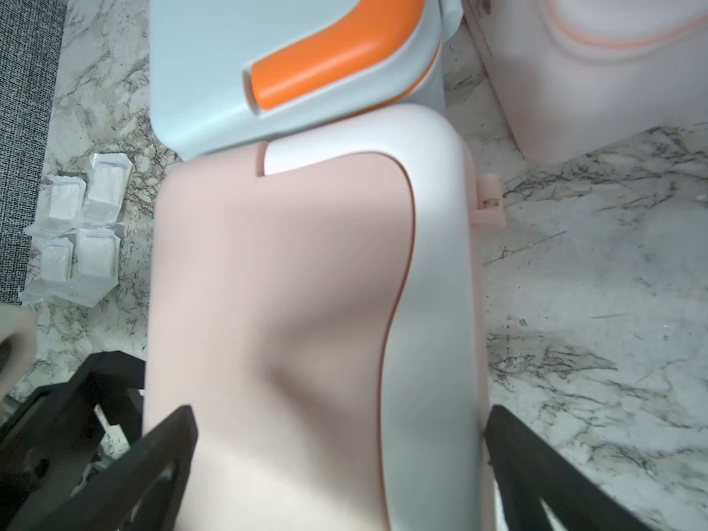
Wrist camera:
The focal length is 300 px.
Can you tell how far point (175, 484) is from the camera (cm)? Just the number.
8.3
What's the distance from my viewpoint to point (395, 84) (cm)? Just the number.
11.9
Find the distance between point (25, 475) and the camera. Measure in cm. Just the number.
13.3
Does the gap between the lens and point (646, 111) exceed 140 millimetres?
yep
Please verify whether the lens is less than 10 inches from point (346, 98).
yep
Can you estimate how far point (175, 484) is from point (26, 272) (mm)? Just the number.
738
